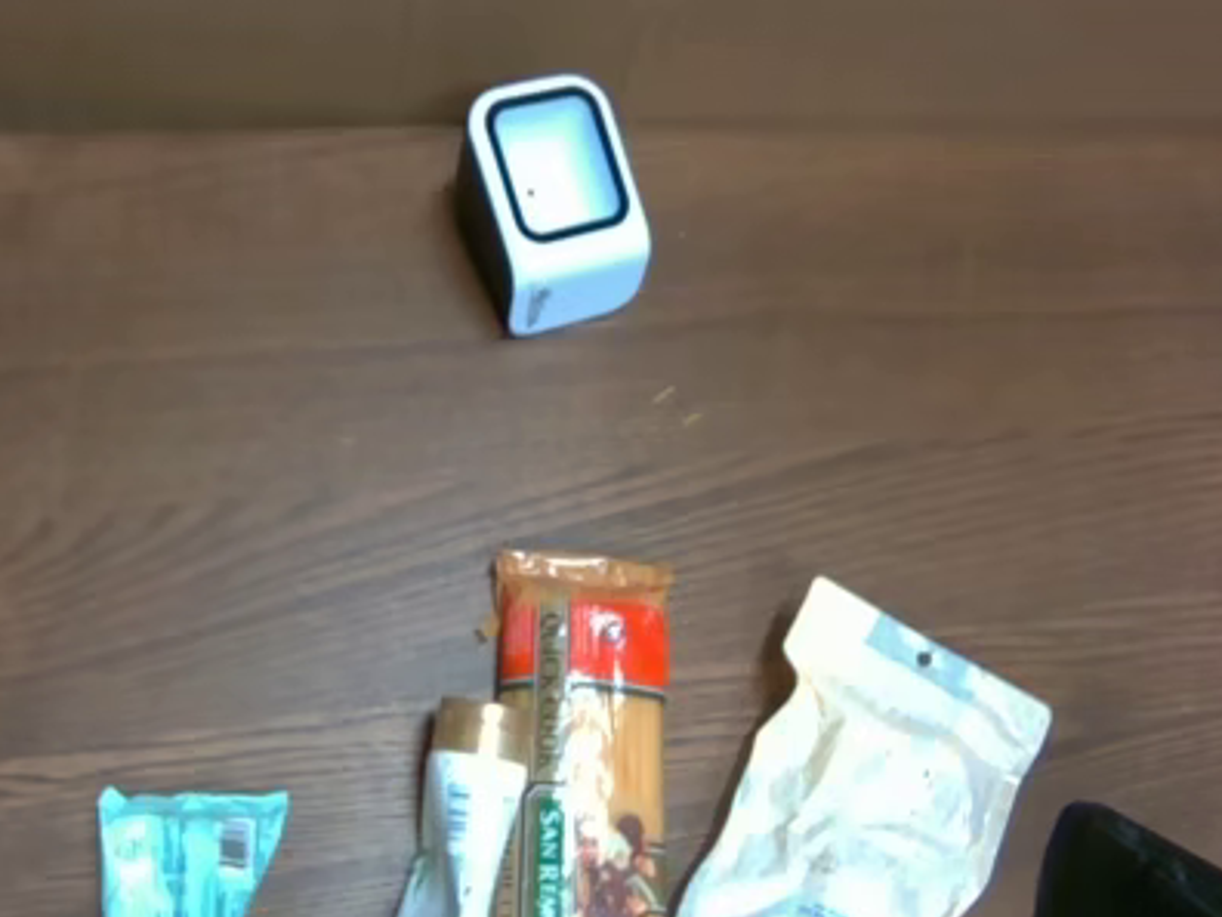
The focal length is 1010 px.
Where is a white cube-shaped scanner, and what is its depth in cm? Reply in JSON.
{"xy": [547, 205], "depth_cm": 56.6}
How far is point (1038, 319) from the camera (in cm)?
69.3
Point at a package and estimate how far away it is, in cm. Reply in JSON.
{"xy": [843, 872], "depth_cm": 50.0}
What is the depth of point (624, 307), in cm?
63.6
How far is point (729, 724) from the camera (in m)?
0.547
